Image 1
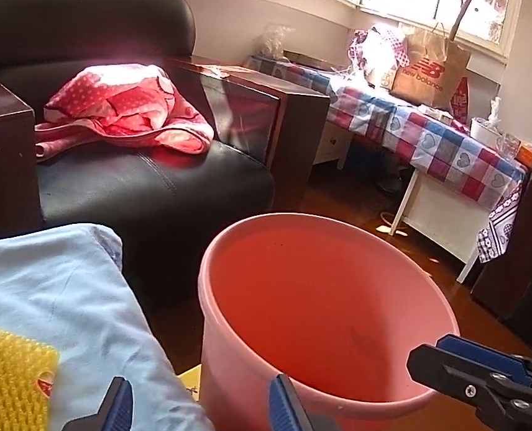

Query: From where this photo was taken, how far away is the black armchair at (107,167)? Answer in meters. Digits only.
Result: 0.741
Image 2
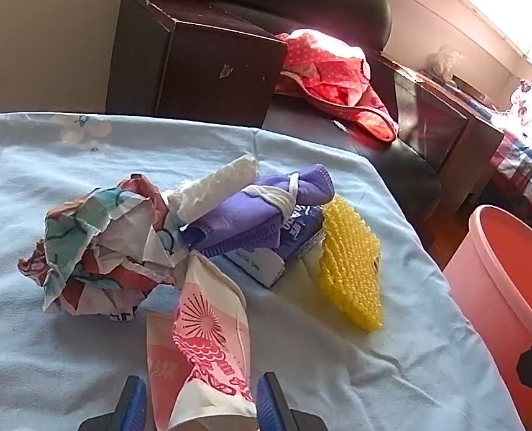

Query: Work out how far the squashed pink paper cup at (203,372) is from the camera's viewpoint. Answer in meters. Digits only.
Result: 0.120
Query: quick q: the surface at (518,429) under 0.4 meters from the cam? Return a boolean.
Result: True
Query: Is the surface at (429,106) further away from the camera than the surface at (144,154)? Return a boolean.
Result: True
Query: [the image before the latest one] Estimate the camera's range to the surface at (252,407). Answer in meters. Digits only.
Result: 0.235
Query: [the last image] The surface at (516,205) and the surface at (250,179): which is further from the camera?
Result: surface at (516,205)
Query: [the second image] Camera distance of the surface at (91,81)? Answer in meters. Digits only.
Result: 1.110
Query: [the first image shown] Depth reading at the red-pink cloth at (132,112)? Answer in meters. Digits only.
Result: 0.883
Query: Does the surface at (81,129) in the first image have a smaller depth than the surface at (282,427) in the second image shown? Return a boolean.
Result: False
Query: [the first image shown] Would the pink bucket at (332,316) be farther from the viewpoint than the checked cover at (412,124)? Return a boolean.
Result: False
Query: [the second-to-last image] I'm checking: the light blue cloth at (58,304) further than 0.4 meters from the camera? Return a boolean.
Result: False
